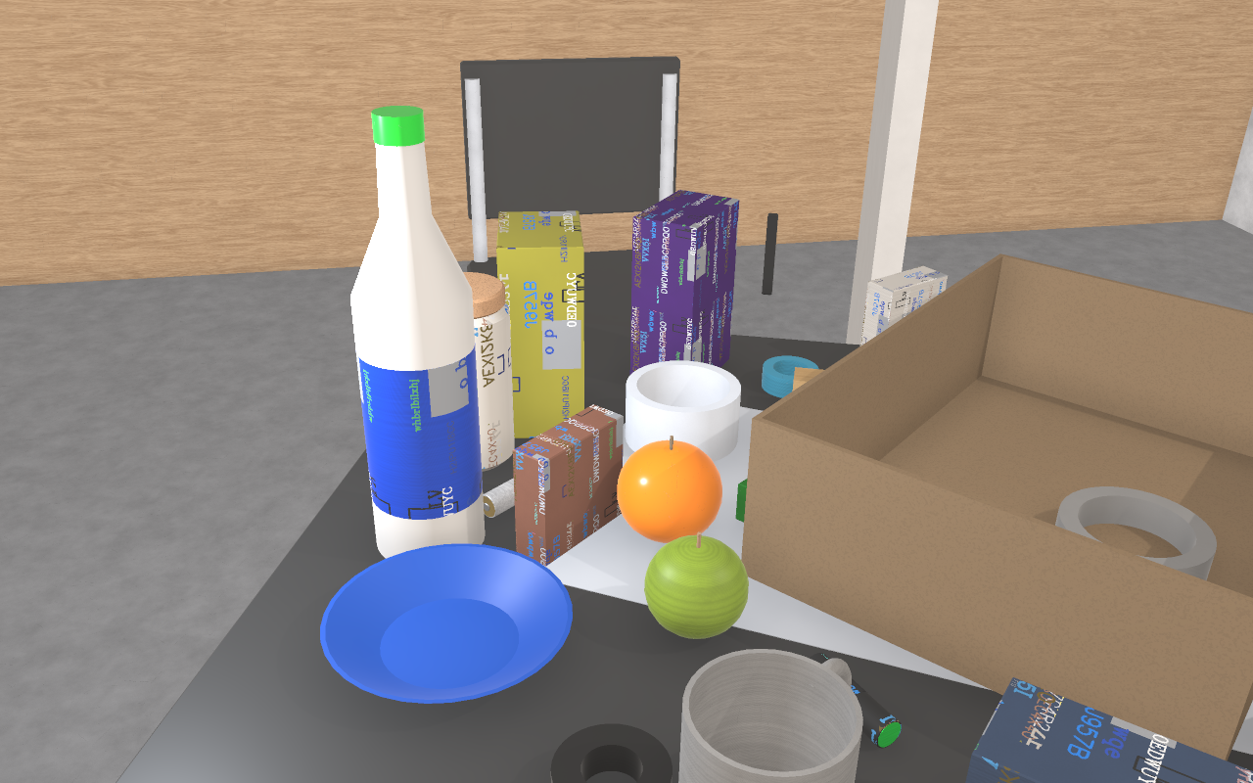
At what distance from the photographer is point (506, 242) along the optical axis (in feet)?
2.777

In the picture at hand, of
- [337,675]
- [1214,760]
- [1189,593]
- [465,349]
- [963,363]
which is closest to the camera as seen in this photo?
[1214,760]

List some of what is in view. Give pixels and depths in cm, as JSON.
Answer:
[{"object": "box", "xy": [567, 483], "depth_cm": 74.3}]

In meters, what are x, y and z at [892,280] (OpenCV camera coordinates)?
(0.243, -0.101, 1.006)

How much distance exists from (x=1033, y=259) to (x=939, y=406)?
2.895m

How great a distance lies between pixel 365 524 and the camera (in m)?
0.797

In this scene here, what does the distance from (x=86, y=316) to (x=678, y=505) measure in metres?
2.826

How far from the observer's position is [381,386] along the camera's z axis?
2.266ft

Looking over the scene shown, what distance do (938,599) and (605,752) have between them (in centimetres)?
21.8

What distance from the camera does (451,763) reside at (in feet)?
1.952

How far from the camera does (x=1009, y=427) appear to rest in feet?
3.063

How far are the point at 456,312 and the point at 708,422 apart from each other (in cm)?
25.7

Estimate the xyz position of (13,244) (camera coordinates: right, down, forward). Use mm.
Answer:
(-1798, -432, 3232)

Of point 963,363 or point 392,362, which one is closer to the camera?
point 392,362

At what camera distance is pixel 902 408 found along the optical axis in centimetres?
88.6

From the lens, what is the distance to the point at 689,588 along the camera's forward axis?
2.151 ft

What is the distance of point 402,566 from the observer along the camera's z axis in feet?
2.361

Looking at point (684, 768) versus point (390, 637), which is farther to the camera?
point (390, 637)
